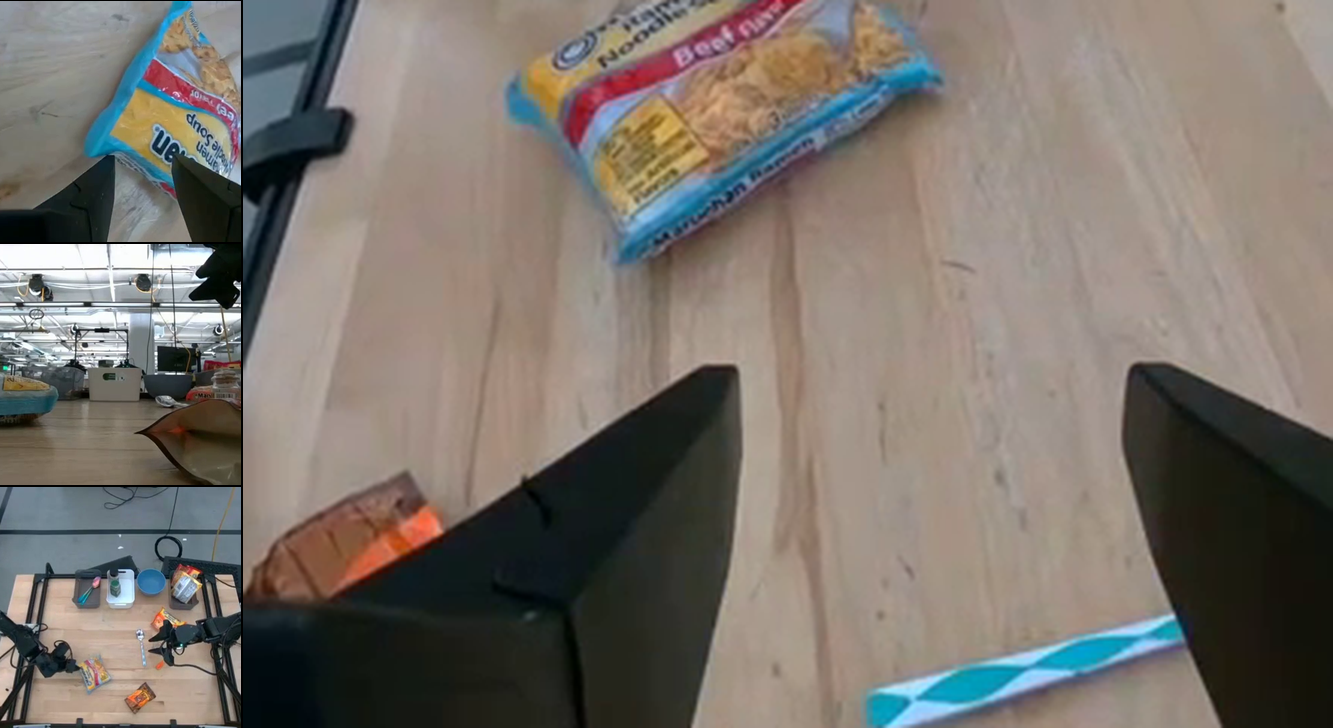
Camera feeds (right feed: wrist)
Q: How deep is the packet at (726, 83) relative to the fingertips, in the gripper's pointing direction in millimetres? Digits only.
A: 251
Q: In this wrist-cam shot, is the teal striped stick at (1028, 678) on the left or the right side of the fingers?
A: right
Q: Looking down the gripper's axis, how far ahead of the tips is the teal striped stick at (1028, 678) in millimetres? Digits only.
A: 92
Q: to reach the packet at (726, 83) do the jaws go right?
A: No.
